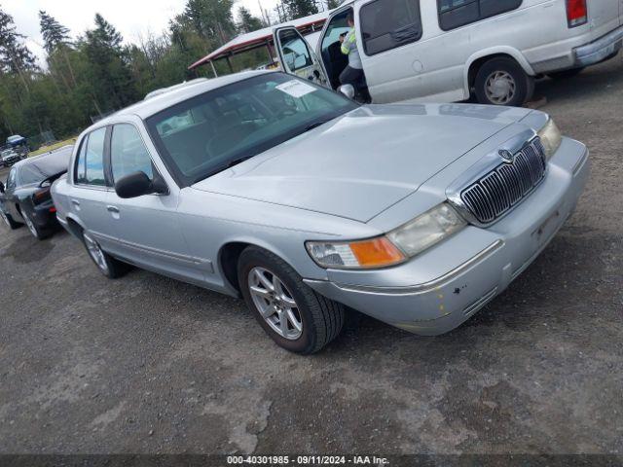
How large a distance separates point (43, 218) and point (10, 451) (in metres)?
5.84

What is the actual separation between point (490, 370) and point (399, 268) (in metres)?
0.75

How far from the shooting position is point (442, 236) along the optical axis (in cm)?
245

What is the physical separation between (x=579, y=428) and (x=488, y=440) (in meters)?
0.36

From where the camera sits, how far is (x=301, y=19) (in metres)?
24.0

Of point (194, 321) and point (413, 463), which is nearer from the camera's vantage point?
point (413, 463)

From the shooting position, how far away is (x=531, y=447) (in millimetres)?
2152

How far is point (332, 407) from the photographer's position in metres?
2.71

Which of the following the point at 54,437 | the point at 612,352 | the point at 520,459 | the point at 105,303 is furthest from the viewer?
the point at 105,303

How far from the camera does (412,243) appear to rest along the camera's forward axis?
2.40 m

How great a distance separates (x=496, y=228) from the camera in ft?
8.45

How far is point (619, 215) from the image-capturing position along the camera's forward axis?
3.73 metres

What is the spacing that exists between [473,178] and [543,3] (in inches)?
181

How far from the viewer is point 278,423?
2.71m

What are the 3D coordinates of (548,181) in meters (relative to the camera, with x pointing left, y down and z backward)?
(-1.29, -0.28, -2.92)

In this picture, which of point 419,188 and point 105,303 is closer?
point 419,188

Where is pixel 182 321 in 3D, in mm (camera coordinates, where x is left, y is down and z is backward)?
(998, 682, -4156)

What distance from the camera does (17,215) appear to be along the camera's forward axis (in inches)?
368

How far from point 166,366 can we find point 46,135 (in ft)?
195

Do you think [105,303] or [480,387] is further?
[105,303]

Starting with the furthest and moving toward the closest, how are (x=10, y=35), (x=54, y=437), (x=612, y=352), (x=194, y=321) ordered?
(x=10, y=35) → (x=194, y=321) → (x=54, y=437) → (x=612, y=352)

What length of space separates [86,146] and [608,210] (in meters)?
4.36

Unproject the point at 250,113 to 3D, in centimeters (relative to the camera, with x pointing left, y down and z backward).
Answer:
(43, -85, -381)
